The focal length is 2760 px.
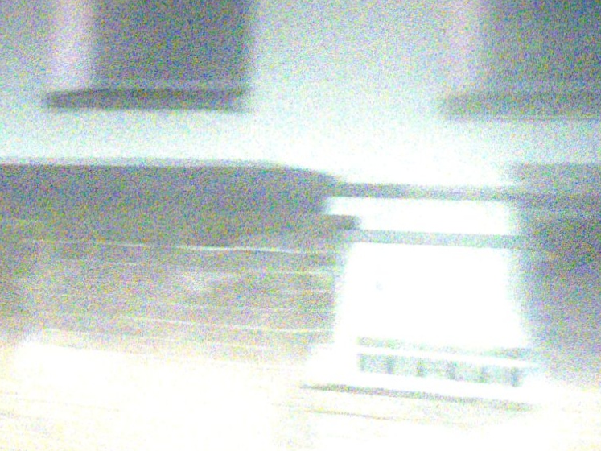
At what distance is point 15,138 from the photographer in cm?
1216

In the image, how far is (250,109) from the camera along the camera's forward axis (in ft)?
36.4

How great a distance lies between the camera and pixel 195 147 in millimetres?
11288

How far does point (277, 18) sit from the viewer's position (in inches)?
434

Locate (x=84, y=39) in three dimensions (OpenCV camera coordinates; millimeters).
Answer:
(-932, -795, 11866)

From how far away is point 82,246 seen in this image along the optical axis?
9.87 meters

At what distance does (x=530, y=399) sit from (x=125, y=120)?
255cm

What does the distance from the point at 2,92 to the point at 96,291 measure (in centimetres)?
264

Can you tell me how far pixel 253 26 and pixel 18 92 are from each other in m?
1.27

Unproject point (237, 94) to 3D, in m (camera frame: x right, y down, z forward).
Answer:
(-0.26, -0.53, 11.24)

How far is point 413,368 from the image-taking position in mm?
10374

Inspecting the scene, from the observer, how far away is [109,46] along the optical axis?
1192 cm

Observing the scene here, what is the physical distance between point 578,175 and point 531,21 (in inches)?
29.1

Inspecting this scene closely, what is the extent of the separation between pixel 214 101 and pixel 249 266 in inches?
89.4

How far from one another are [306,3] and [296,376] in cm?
221

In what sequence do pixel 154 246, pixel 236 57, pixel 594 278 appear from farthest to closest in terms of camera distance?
pixel 236 57, pixel 154 246, pixel 594 278

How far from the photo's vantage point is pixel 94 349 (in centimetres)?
983

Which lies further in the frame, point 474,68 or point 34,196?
point 34,196

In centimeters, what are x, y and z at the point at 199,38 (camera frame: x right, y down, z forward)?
(-42, -78, 1153)

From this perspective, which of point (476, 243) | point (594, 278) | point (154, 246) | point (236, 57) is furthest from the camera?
point (236, 57)

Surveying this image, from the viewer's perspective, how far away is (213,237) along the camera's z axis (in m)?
9.36

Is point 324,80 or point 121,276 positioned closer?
point 121,276
